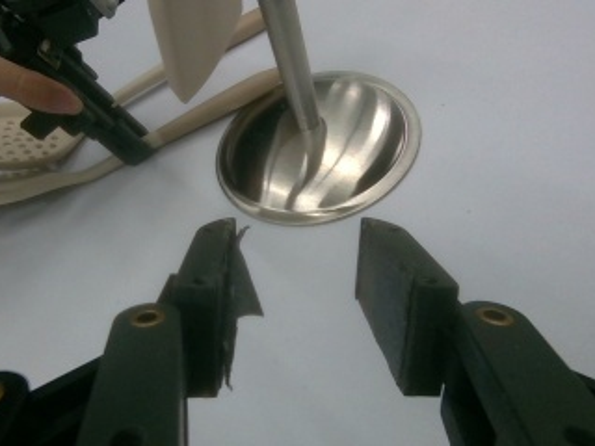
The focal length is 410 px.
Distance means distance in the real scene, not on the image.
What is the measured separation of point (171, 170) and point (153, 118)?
0.074m

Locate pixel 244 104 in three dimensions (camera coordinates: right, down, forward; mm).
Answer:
(-44, -98, 333)

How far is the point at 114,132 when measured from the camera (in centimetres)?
29.4

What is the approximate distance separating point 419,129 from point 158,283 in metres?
0.202

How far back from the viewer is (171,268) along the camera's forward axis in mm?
264

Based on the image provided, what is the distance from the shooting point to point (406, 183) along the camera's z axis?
0.857ft

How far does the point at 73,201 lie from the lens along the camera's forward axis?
0.318 meters

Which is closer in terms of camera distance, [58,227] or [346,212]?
[346,212]

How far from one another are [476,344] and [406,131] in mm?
232

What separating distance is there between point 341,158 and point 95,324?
0.196 meters

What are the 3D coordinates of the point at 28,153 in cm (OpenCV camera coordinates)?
(-23.3, -6.1, 32.9)

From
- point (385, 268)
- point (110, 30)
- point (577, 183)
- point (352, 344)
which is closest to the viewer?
point (385, 268)

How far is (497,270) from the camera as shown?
0.219m

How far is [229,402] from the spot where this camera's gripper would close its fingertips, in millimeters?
137

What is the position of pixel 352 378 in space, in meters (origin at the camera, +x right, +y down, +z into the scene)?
(0.027, 0.078, 0.205)

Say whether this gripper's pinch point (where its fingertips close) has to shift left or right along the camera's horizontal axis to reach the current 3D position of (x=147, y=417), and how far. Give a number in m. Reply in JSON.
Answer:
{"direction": "left", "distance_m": 0.017}

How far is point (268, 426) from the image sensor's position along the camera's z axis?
0.660 ft

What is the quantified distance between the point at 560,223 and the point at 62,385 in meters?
0.242

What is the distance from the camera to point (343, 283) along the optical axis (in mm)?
234

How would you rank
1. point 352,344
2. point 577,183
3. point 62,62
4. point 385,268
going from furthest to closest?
point 62,62, point 577,183, point 352,344, point 385,268

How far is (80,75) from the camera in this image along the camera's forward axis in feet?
0.933

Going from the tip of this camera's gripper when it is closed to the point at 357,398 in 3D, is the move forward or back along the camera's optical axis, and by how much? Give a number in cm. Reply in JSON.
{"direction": "forward", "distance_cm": 8.7}

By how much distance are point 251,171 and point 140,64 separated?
0.221m

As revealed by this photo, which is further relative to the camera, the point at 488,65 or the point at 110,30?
the point at 110,30

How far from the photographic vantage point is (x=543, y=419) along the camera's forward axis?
51mm

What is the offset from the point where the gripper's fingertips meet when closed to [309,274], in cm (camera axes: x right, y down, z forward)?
(0.8, 2.4, 12.9)
